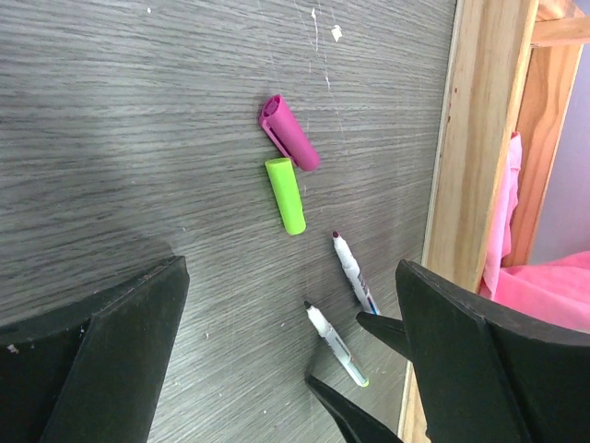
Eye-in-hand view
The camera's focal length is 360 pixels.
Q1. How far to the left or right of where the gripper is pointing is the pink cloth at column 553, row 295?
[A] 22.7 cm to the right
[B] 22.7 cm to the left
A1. [A]

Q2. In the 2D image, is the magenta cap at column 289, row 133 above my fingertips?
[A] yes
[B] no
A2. [A]

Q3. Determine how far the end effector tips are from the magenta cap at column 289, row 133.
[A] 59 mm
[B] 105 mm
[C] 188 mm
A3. [A]

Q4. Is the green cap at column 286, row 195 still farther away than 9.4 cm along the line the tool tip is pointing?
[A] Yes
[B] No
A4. [B]

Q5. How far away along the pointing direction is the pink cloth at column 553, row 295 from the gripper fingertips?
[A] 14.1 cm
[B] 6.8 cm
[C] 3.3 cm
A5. [B]

